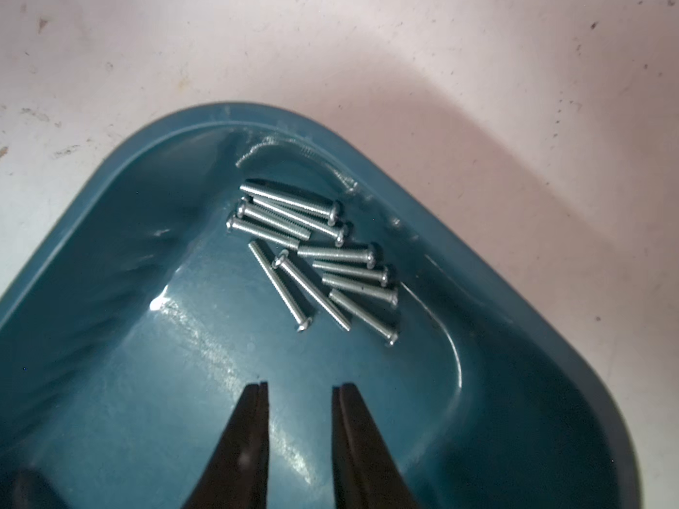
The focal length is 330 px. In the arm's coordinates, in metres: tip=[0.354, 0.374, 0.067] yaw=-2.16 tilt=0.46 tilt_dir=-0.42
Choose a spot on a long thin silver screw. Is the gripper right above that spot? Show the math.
Long thin silver screw: pixel (337, 296)
Spot straight below the gripper: (323, 337)
Error right in the image ~ 0.006 m
Error up in the image ~ 0.018 m
Image right, in the arm's axes = (cos(yaw), sin(yaw)) = (cos(-2.16), sin(-2.16)) = (-0.556, -0.831)
Image up, in the arm's axes = (-sin(yaw), cos(yaw)) = (0.831, -0.556)
Move = error right * image right + error up * image up = 0.006 * (-0.556, -0.831) + 0.018 * (0.831, -0.556) = (0.012, -0.015) m
New position = tip + move = (0.354, 0.374) + (0.012, -0.015) = (0.366, 0.359) m
Length of the move = sqrt(0.012**2 + (-0.015)**2) = 0.019 m
Lined up (within 0.02 m)? 0.019 < 0.02, so yes
